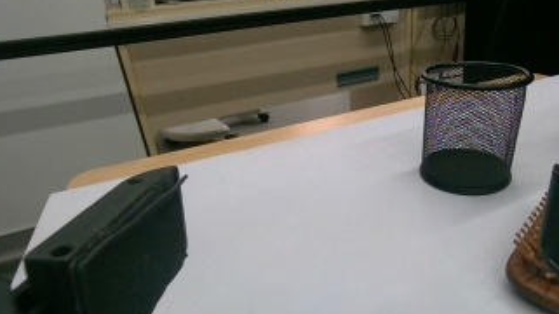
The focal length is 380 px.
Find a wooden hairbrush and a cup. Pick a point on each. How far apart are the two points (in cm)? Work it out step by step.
Wooden hairbrush: at (537, 283), depth ≈ 21.9 cm
Cup: at (476, 89), depth ≈ 29.0 cm
Difference across the image ≈ 12.5 cm
Depth difference = 29.0 - 21.9 = 7.1 cm
Total distance = sqrt(difference across the image^2 + depth difference^2) = sqrt(12.5^2 + 7.1^2) = 14.4 cm
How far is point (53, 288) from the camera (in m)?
0.056
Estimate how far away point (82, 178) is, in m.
0.461
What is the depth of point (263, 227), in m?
0.309
